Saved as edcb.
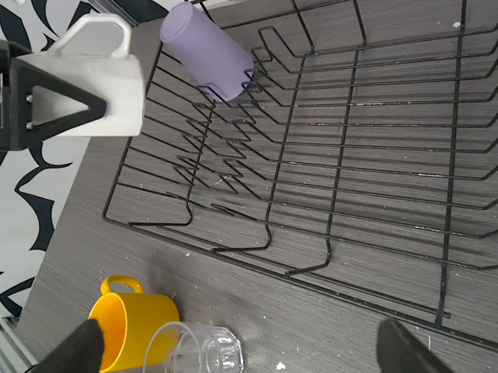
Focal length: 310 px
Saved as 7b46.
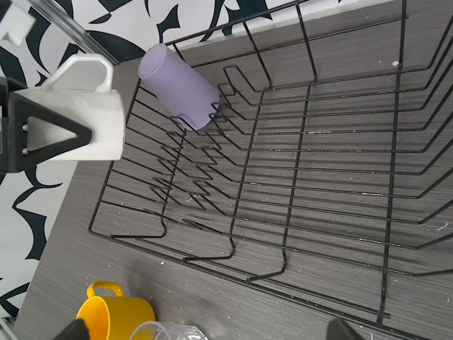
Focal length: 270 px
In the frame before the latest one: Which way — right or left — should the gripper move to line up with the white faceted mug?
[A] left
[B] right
A
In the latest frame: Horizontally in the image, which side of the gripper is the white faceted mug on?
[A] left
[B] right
A
